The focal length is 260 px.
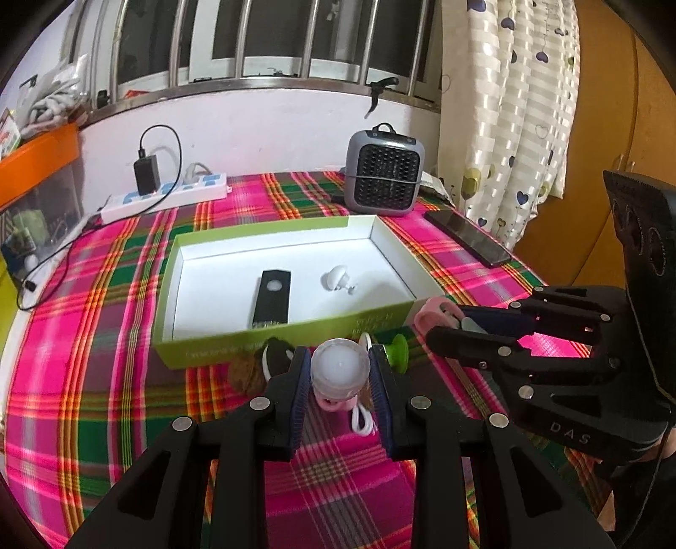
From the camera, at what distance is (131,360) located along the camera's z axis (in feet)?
0.536

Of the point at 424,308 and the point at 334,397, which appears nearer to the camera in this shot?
the point at 334,397

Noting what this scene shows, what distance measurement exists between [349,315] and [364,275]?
0.333 feet

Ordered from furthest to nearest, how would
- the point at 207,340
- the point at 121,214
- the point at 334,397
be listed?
the point at 121,214 > the point at 207,340 > the point at 334,397

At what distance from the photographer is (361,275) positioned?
281mm

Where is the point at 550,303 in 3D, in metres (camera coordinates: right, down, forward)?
(0.129, 0.010, 0.118)

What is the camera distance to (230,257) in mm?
277

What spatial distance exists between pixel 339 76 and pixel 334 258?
1.723 feet

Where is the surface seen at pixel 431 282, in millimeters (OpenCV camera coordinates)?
(89, -4, 236)

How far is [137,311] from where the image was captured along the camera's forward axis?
0.204 m

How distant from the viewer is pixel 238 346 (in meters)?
0.172

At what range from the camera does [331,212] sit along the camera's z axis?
1.293ft

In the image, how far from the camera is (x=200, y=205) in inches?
14.93

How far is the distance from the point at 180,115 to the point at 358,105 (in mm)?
390

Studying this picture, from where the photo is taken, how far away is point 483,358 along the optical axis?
0.364 ft

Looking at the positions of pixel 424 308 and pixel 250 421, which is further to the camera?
pixel 424 308

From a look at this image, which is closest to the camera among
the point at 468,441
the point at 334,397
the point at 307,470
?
the point at 468,441

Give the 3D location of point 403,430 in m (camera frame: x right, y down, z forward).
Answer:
(0.020, 0.044, 0.070)

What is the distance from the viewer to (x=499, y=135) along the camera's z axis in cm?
59.7

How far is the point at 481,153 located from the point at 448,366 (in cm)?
45.4

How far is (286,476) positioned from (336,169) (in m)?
0.605

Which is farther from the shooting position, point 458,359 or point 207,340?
point 207,340

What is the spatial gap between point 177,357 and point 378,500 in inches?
6.64
